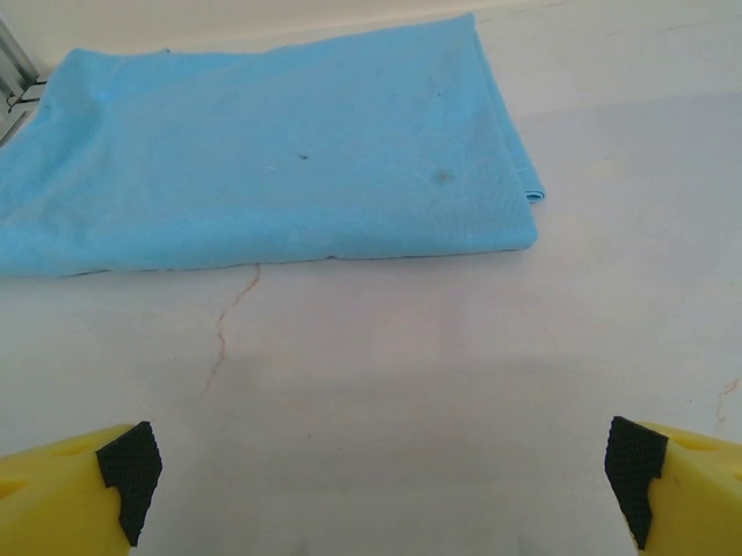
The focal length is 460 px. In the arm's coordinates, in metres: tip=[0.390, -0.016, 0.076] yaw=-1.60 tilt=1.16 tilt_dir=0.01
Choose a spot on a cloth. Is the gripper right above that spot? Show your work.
Cloth: at (369, 145)
Where the gripper would land: (396, 520)
Error right in the image ≈ -0.007 m
Error up in the image ≈ 0.171 m
Image right, in the arm's axes = (cos(yaw), sin(yaw)) = (cos(-1.60), sin(-1.60)) = (-0.029, -1.000)
Image up, in the arm's axes = (-sin(yaw), cos(yaw)) = (1.000, -0.029)
Move = error right × image right + error up × image up = -0.007 × (-0.029, -1.000) + 0.171 × (1.000, -0.029) = (0.171, 0.002) m
Target = tip + move = (0.390, -0.016) + (0.171, 0.002) = (0.561, -0.014) m
Distance to move = √(0.171² + 0.002²) = 0.171 m
Lined up (within 0.02 m)? 0.171 ≥ 0.02, so no
